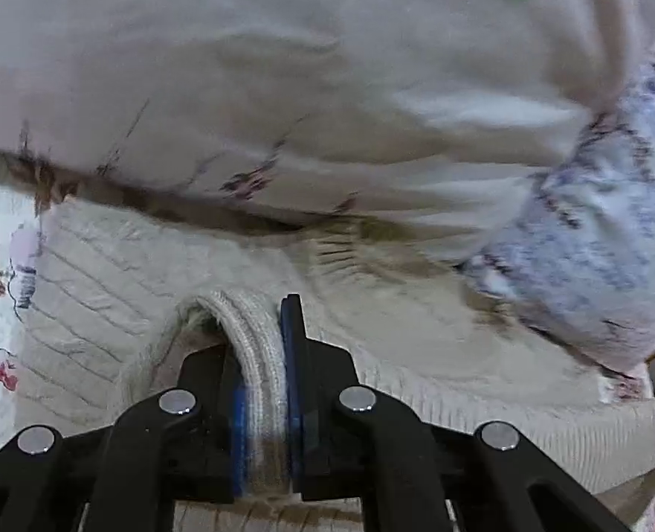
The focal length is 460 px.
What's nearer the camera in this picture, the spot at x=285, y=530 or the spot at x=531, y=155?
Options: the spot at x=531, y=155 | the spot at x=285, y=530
the spot at x=285, y=530
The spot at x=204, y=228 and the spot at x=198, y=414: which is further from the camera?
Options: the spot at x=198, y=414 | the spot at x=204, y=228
the spot at x=204, y=228
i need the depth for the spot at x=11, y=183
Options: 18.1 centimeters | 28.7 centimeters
18.1 centimeters
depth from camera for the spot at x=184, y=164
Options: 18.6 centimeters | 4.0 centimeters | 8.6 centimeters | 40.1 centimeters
18.6 centimeters
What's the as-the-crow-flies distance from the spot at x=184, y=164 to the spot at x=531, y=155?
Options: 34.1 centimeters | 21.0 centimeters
21.0 centimeters
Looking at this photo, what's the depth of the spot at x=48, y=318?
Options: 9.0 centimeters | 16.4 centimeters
16.4 centimeters
